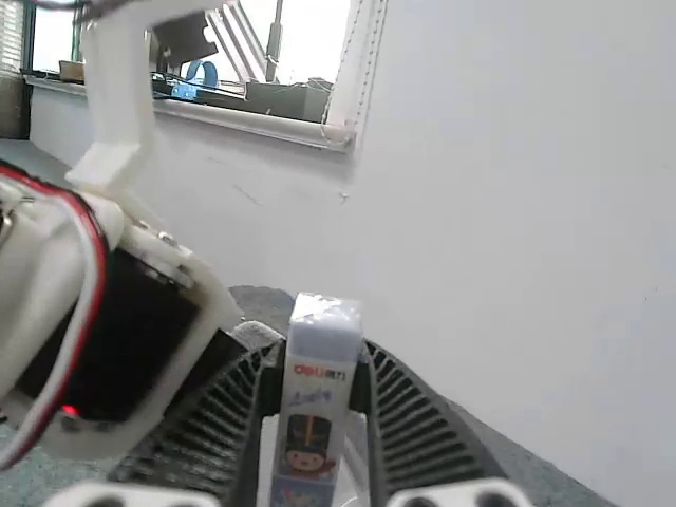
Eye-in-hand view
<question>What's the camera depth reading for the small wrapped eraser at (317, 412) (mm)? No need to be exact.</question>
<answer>It's roughly 120 millimeters from the lens.</answer>
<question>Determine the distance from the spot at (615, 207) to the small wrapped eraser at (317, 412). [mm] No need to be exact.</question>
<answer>approx 423 millimeters</answer>
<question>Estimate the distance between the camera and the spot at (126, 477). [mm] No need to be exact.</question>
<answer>Roughly 76 millimeters from the viewpoint.</answer>
